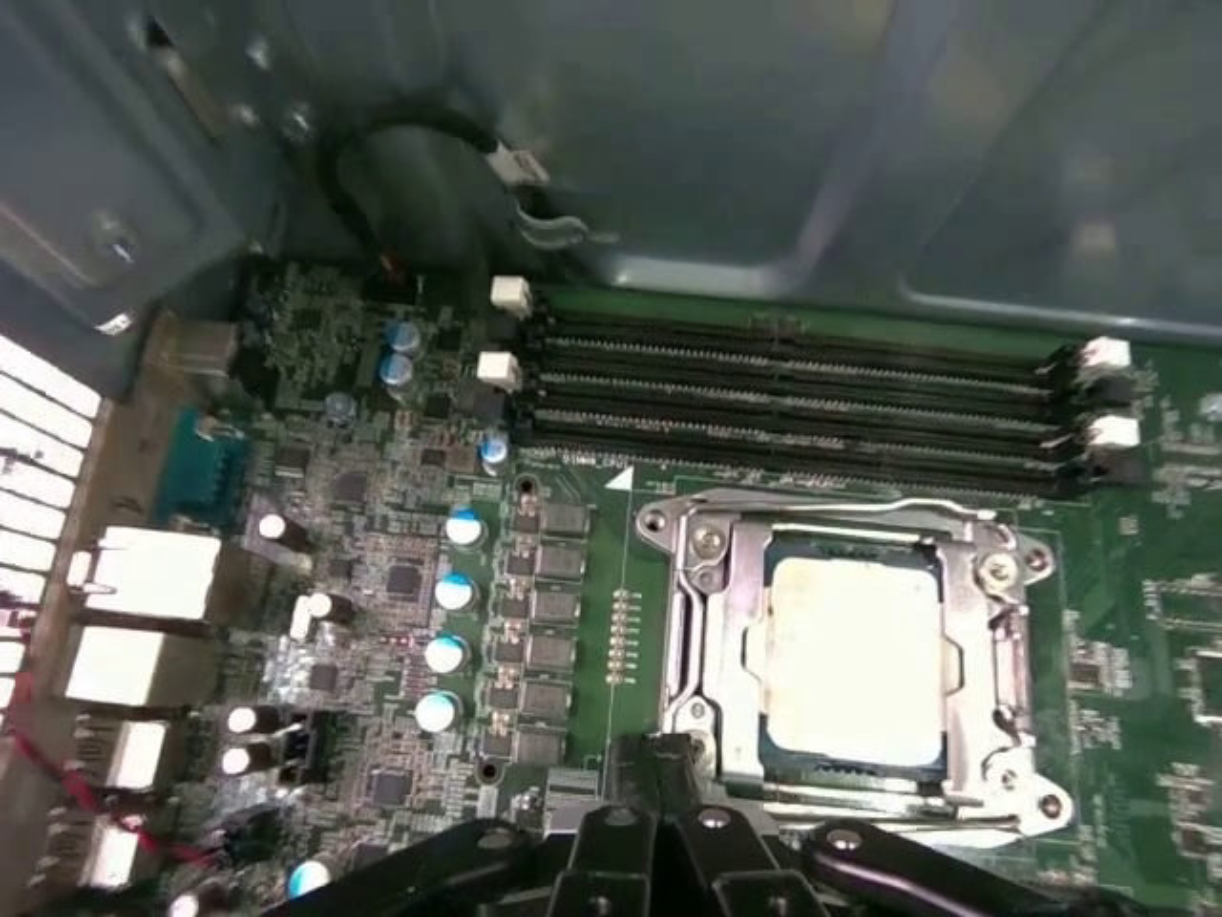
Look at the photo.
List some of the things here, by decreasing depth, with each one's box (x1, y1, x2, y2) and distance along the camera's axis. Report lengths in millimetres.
1. black RAM slot: [546, 313, 1050, 388]; 199 mm
2. black RAM slot: [527, 348, 1050, 424]; 196 mm
3. black RAM slot: [533, 382, 1052, 460]; 193 mm
4. black RAM slot: [517, 420, 1077, 497]; 191 mm
5. blue-white cylindrical capacitor: [386, 319, 422, 357]; 191 mm
6. blue-white cylindrical capacitor: [378, 353, 414, 401]; 188 mm
7. blue-white cylindrical capacitor: [477, 430, 510, 476]; 183 mm
8. green motherboard: [158, 266, 1222, 913]; 177 mm
9. blue-white cylindrical capacitor: [445, 508, 487, 550]; 176 mm
10. blue-white cylindrical capacitor: [433, 573, 479, 613]; 172 mm
11. blue-white cylindrical capacitor: [424, 634, 470, 676]; 168 mm
12. blue-white cylindrical capacitor: [414, 692, 462, 734]; 165 mm
13. blue-white cylindrical capacitor: [286, 858, 334, 900]; 156 mm
14. black cable: [315, 97, 500, 256]; 149 mm
15. red wire: [10, 672, 216, 865]; 135 mm

